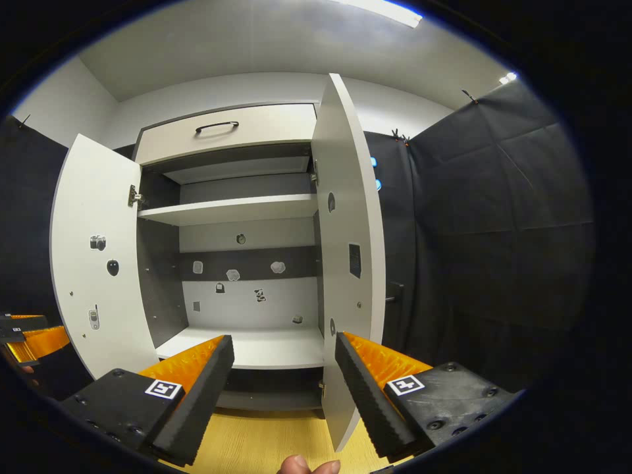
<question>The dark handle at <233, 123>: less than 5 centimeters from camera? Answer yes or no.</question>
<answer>no</answer>
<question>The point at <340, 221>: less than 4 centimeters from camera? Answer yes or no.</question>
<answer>no</answer>
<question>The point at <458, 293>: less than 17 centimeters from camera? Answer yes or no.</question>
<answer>no</answer>
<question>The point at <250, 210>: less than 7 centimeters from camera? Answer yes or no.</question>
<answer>no</answer>
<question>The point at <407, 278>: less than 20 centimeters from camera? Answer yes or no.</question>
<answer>no</answer>
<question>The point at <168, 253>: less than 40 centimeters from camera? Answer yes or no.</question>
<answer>yes</answer>
